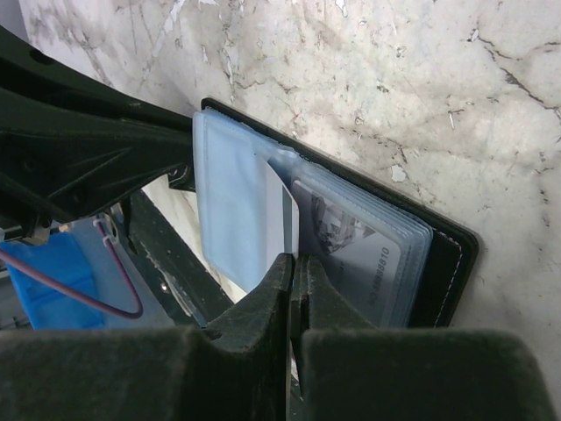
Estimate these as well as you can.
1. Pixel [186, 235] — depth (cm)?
29.4
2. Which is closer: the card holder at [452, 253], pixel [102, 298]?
card holder at [452, 253]
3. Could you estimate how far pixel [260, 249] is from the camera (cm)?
18.5
